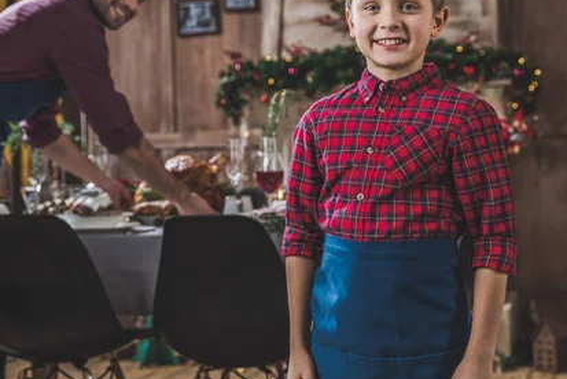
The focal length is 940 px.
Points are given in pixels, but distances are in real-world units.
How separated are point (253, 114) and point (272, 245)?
249cm

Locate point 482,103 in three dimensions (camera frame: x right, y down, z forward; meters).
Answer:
(0.28, -0.12, 1.33)

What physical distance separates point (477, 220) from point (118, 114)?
161 cm

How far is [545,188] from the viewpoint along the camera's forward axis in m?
4.89

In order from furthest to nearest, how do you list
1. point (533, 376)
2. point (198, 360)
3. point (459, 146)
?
point (533, 376)
point (198, 360)
point (459, 146)

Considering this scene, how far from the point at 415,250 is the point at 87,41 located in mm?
1686

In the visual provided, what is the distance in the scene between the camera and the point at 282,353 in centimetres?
258

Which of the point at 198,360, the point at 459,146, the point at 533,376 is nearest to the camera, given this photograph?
the point at 459,146

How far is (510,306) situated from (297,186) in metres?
3.26

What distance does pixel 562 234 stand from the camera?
193 inches

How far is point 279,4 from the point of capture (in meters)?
5.11

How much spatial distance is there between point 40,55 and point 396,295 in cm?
175

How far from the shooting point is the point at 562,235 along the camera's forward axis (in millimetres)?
4894

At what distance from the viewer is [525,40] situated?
4.86 meters

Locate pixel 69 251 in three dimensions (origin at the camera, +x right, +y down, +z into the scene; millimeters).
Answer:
(-603, 176, 2669)

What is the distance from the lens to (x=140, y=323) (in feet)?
16.8

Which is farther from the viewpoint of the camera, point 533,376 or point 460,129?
point 533,376

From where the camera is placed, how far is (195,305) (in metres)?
2.60

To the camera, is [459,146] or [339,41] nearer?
[459,146]

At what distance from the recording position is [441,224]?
1.31 metres

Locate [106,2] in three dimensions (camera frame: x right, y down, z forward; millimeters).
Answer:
(-534, -565, 2855)

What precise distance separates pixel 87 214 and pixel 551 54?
2.80m

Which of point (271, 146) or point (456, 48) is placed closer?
point (271, 146)
